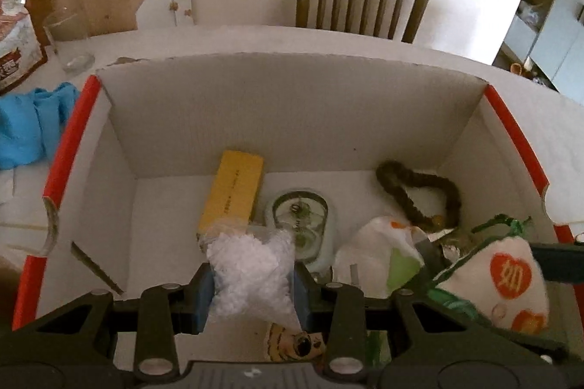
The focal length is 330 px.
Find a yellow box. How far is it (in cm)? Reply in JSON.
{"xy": [239, 175], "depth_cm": 22.0}
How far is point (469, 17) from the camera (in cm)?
91.1
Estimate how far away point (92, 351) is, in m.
0.061
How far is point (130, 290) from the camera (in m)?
0.205
